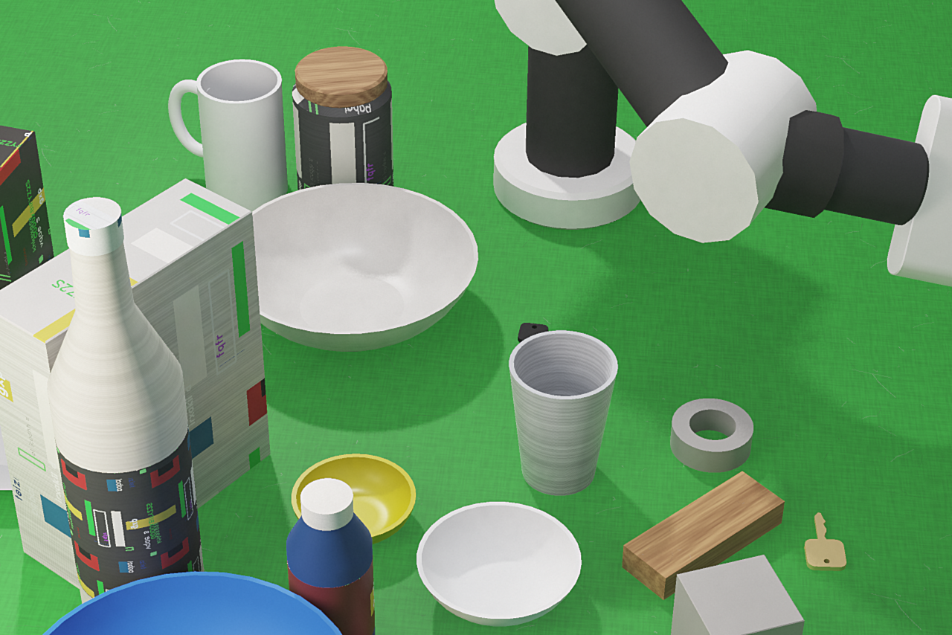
What's nearer the camera in this picture, the jar at (343,118) or the surface at (232,430)? Format: JSON -> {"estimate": "surface at (232,430)"}
Give the depth of the key at (824,550) relative to the camera. Use meters. Format: JSON -> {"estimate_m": 1.26}
Pick the nearer of the bottle at (333,558) and the surface at (291,127). Format: JSON -> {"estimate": "bottle at (333,558)"}
quick q: the surface at (337,608) farther from cam than the surface at (309,317)? Format: JSON -> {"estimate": false}
Compared with the surface at (337,543), is the surface at (236,465) closer to the camera? Format: JSON -> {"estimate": false}
